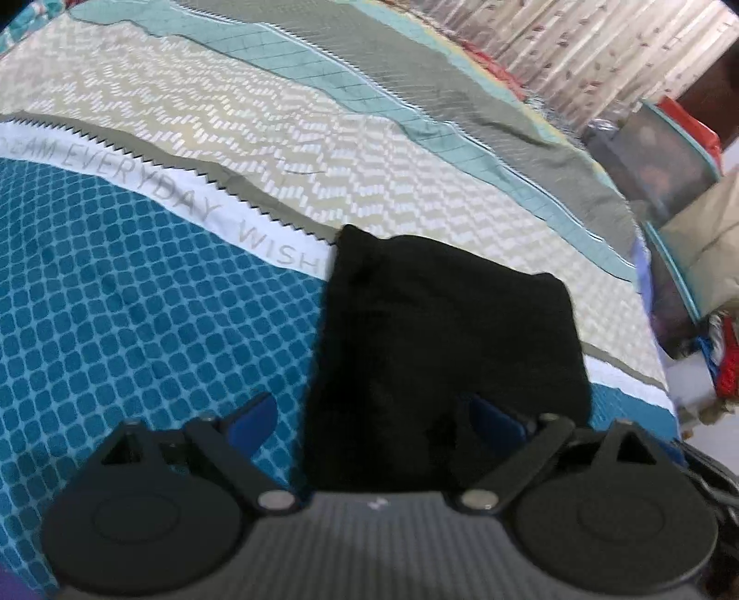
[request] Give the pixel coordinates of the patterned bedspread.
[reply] (138, 313)
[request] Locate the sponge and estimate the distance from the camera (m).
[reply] Not visible
